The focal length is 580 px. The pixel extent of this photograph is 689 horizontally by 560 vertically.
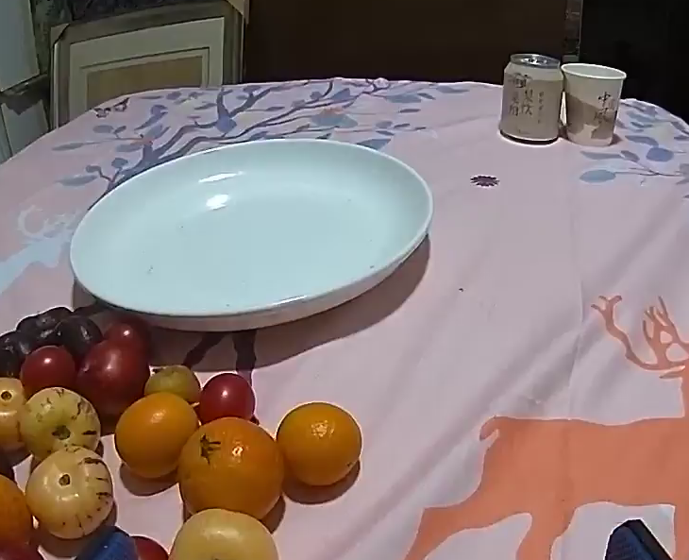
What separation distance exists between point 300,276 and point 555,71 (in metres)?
0.380

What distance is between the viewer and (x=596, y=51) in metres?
1.231

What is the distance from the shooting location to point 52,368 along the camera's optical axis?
0.884 feet

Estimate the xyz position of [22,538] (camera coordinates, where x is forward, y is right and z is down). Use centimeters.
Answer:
(20.0, -13.8, 10.3)

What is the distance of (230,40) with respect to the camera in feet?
4.782

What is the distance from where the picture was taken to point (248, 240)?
42.4 cm

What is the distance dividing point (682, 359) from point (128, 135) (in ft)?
2.143

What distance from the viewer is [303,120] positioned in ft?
2.202

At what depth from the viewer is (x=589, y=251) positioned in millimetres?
396

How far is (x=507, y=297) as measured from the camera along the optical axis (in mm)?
353

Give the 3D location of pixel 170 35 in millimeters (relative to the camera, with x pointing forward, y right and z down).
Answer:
(1481, -486, -695)

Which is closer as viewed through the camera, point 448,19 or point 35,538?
point 35,538

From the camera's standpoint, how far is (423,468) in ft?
0.800

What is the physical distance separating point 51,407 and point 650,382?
1.012 feet

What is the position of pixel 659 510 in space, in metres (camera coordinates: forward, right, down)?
(0.215, 0.140, 0.098)

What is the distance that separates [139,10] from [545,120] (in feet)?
4.570

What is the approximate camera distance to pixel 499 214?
1.493 ft

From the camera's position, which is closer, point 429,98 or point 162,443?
point 162,443

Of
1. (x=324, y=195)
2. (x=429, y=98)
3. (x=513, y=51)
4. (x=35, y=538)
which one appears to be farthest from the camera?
(x=513, y=51)

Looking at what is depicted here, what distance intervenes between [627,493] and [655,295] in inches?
6.51

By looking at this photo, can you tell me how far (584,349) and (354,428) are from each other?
14.1cm

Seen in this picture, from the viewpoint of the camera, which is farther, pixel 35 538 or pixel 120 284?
pixel 120 284

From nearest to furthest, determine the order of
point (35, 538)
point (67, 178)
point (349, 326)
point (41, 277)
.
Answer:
point (35, 538) → point (349, 326) → point (41, 277) → point (67, 178)
